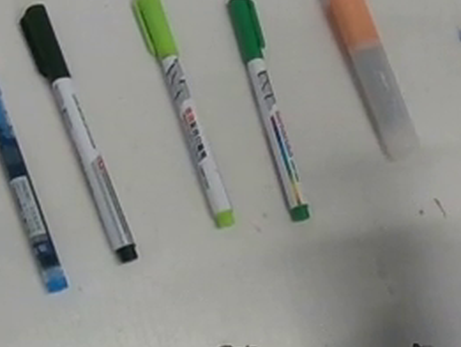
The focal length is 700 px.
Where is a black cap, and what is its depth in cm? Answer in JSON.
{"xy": [50, 61], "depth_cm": 35.2}
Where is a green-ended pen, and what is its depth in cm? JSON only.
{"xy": [242, 11], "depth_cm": 41.1}
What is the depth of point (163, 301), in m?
0.360
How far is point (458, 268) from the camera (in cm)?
45.7
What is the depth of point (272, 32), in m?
0.430
